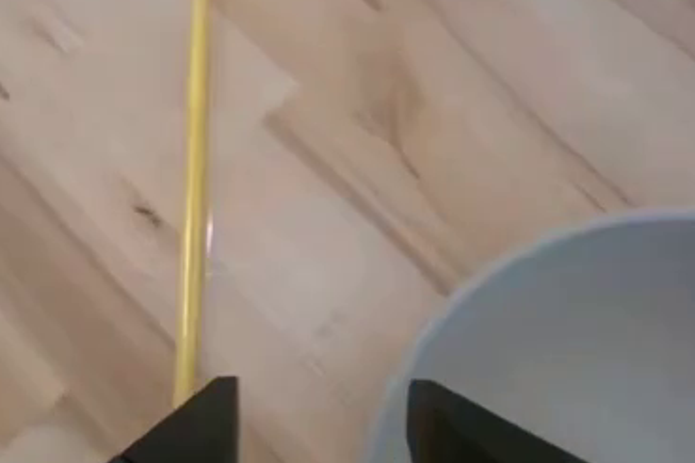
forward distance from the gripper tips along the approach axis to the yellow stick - 4.3 inches
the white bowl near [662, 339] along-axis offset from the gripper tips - 3.7 inches
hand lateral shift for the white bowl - right by 4.9 inches
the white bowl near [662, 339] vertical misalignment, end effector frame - down by 1.2 inches
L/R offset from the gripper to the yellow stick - left by 1.4 inches
